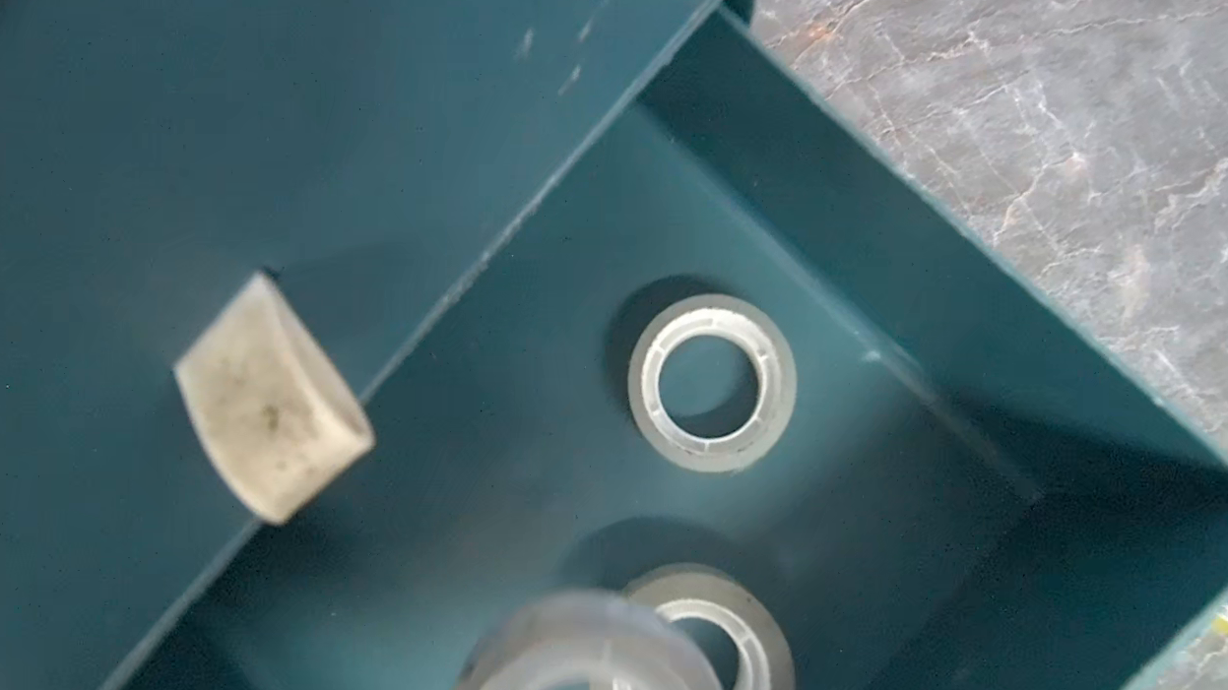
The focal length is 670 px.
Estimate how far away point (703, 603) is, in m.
0.161
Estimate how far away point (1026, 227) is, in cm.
24.8
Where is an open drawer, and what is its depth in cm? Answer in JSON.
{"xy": [958, 279], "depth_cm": 12.9}
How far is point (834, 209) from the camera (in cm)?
14.8
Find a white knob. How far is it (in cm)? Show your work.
Location: (274, 402)
Edges: (208, 326), (325, 487)
Span in the image = √((325 − 208)² + (487 − 326)²) = 199 px
Real span ≈ 2.1 cm
Depth = focal length × real span / span in the image = 670 × 2.1 / 199 = 7.1 cm
